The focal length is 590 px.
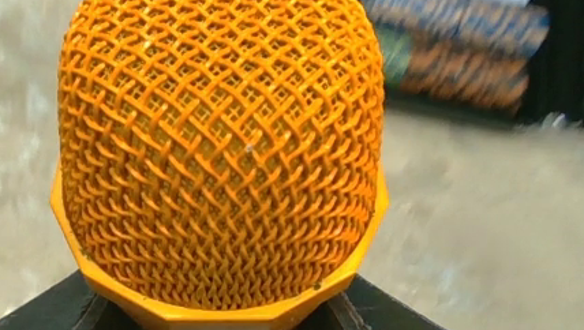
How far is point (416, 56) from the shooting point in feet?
1.382

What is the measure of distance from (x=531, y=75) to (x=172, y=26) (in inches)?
17.07

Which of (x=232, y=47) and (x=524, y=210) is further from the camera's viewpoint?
(x=524, y=210)

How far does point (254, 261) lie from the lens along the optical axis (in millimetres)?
74

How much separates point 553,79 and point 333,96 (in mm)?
432

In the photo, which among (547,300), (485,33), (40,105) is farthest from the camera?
(547,300)

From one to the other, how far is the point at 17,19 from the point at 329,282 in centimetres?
38.5

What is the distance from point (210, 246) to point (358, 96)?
26 mm

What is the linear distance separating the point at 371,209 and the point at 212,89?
32 millimetres

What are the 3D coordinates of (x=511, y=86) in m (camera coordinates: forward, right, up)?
(0.442, 0.154, 0.056)

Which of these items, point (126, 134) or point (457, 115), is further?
point (457, 115)

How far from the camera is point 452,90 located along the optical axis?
44.0cm

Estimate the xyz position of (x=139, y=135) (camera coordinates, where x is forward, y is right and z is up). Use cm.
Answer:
(6.8, -1.8, 0.3)

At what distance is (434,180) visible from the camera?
46.4cm

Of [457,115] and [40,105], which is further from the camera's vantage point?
[457,115]

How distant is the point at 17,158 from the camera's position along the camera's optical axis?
0.381 meters

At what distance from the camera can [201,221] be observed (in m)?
0.071

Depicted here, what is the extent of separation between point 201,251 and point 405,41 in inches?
14.62

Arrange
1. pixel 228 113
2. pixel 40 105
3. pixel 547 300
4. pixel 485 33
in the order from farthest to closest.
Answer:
1. pixel 547 300
2. pixel 485 33
3. pixel 40 105
4. pixel 228 113

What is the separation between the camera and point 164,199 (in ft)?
0.229

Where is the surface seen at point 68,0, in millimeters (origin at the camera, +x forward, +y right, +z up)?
(404, -158, 116)

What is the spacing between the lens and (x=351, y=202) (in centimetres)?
7.9

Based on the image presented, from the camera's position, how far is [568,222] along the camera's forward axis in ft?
1.616
